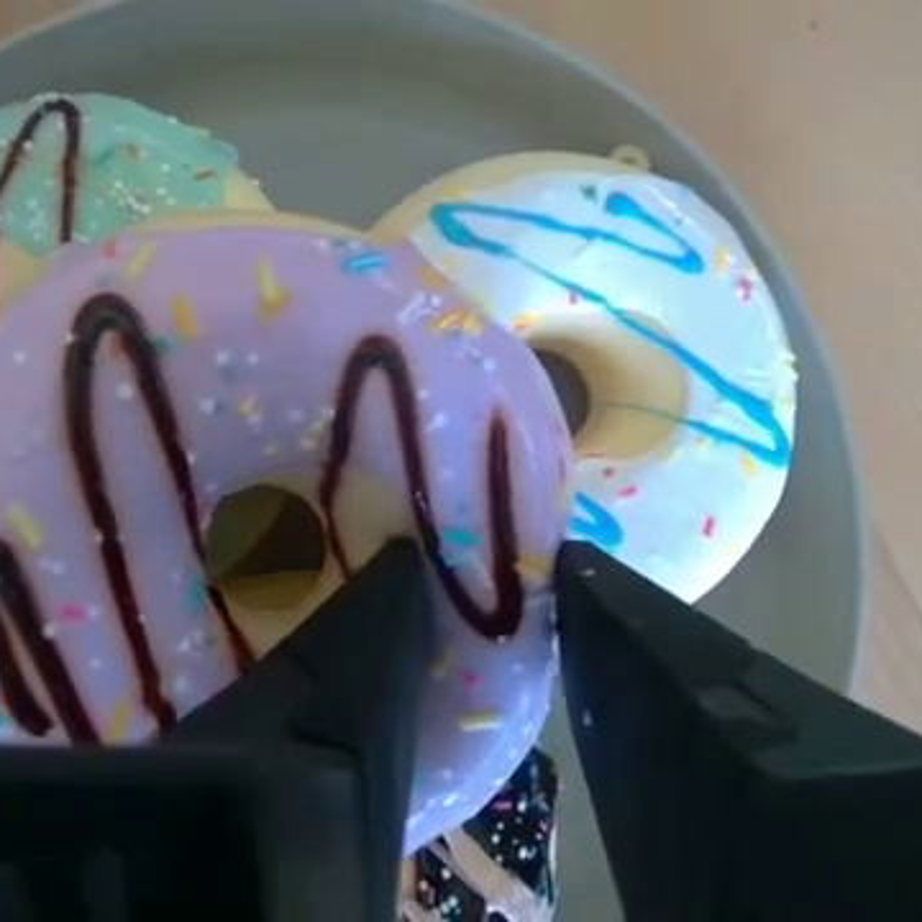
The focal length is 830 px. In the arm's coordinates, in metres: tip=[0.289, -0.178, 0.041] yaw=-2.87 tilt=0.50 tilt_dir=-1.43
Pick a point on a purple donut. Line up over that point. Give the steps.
Purple donut: pixel (198, 462)
Where the gripper would land: (486, 602)
Error right in the image ≈ -0.035 m
Error up in the image ≈ 0.016 m
Image right, in the arm's axes = (cos(yaw), sin(yaw)) = (cos(-2.87), sin(-2.87)) = (-0.963, -0.268)
Image up, in the arm's axes = (-sin(yaw), cos(yaw)) = (0.268, -0.963)
Move = error right * image right + error up * image up = -0.035 * (-0.963, -0.268) + 0.016 * (0.268, -0.963) = (0.038, -0.006) m
New position = tip + move = (0.289, -0.178) + (0.038, -0.006) = (0.327, -0.184) m
Length of the move = sqrt(0.038^2 + (-0.006)^2) = 0.038 m
Lined up before moving (within 0.02 m)? 0.038 >= 0.02, so no
